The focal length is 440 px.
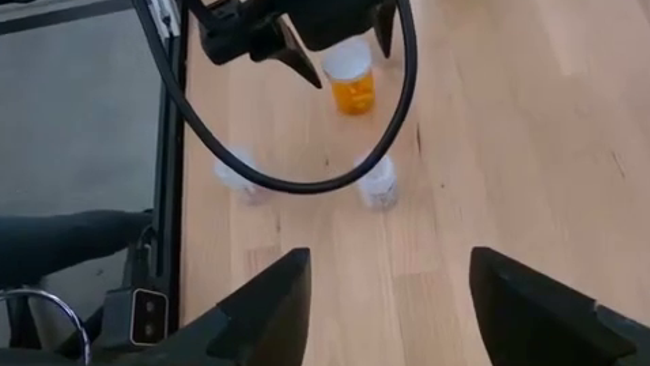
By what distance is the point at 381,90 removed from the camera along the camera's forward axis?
1.442 feet

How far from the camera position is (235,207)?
0.424 m

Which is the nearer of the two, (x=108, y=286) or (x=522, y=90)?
(x=522, y=90)

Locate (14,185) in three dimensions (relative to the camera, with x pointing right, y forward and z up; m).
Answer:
(-0.943, 1.403, -0.009)

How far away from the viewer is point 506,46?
0.429m

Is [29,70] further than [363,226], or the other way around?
[29,70]

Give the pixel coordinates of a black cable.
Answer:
(321, 187)

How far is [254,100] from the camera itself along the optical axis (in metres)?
0.466

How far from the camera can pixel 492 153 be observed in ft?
1.284

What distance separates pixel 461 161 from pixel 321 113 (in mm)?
144

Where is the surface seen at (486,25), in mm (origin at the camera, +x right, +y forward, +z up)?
(165, 444, 161)

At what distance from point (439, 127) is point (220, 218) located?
0.731 feet

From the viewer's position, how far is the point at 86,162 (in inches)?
54.42

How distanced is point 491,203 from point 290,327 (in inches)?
13.00

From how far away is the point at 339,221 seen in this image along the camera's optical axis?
1.303 feet

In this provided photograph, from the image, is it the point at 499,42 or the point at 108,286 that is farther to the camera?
the point at 108,286

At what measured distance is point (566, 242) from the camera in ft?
1.148

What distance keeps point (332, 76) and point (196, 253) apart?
0.202 m
